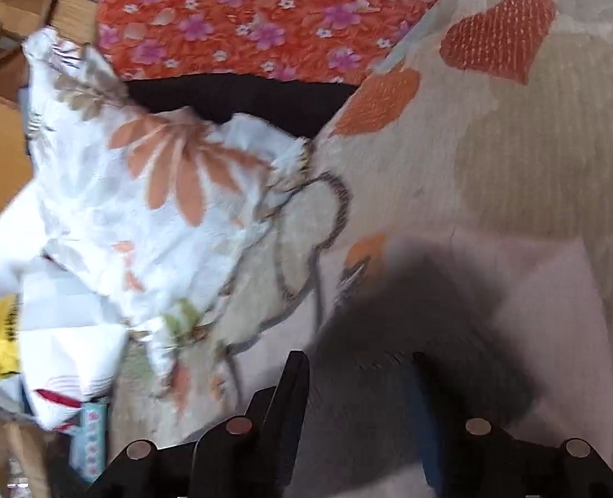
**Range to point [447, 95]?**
18.0 centimetres.

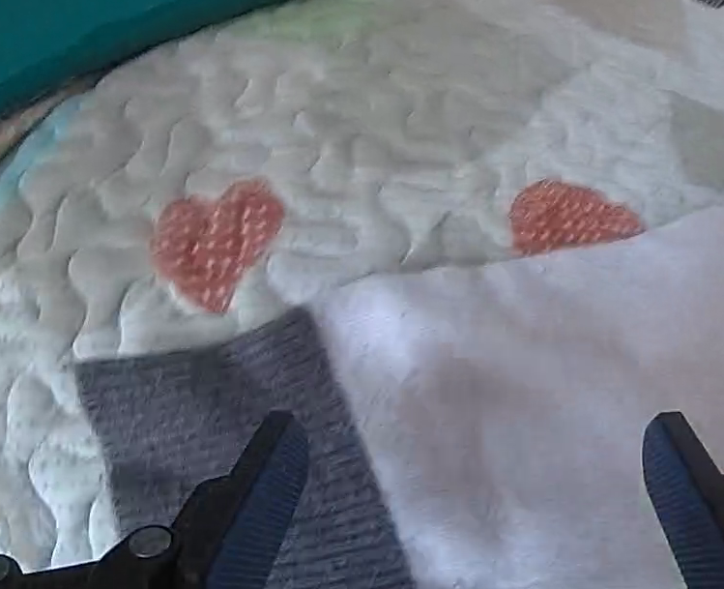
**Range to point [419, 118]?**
21.4 centimetres.

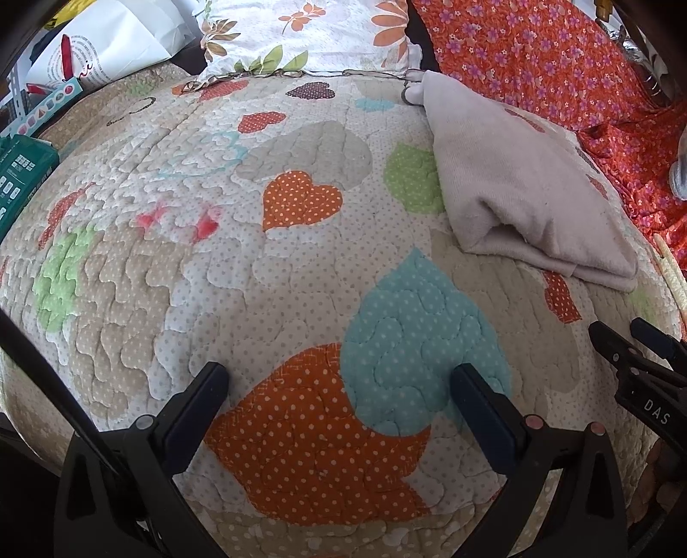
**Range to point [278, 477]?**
8.5 centimetres.

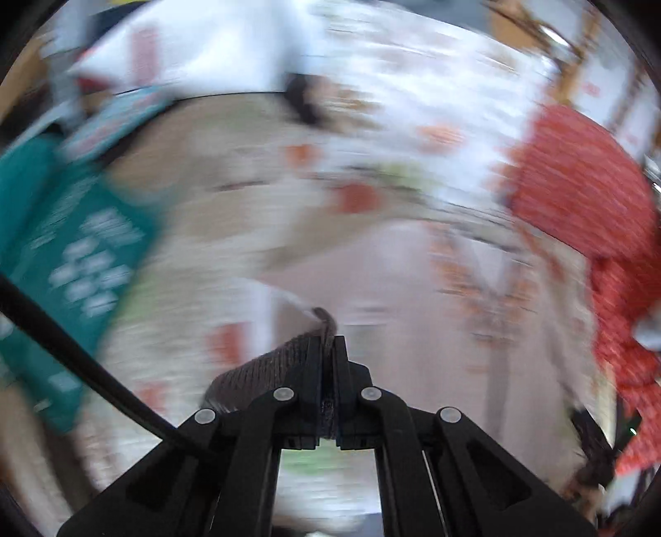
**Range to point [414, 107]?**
36.2 centimetres.

